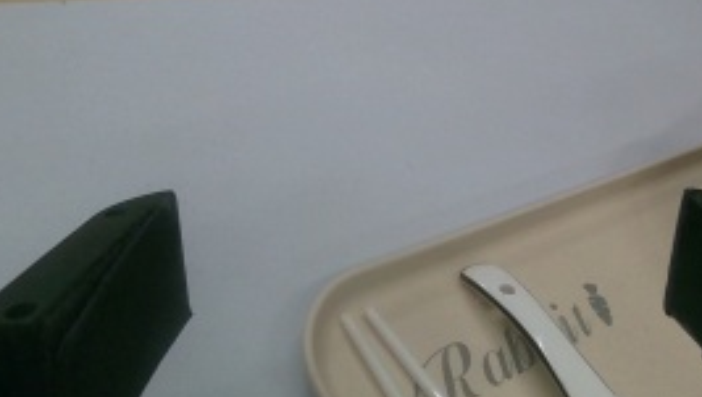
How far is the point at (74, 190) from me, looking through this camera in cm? About 22.9 centimeters
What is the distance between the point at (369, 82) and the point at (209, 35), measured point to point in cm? About 9.6 centimeters
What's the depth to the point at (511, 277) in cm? About 22.6 centimeters
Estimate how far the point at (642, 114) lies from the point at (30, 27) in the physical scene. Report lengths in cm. About 36.2 centimeters
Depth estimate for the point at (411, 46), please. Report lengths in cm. About 36.3 centimeters
